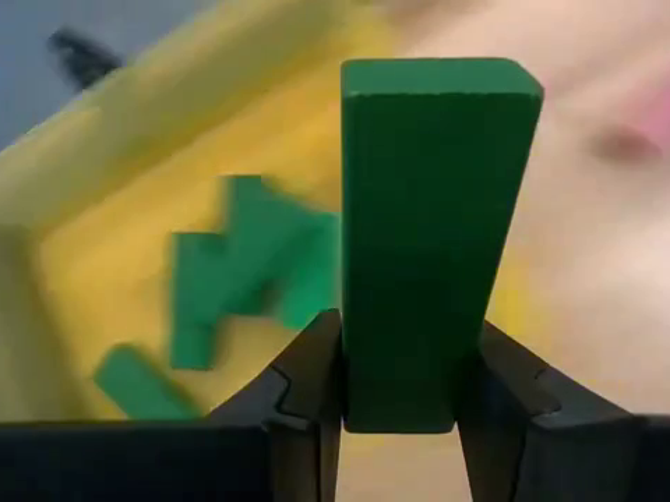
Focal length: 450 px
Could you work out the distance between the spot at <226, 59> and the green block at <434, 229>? 19.6 cm
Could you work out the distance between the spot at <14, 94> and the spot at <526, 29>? 32.0 cm
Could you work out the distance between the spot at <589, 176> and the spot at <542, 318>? 7.2 cm
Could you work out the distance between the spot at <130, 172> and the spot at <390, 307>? 24.1 cm
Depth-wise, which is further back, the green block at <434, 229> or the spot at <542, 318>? the spot at <542, 318>
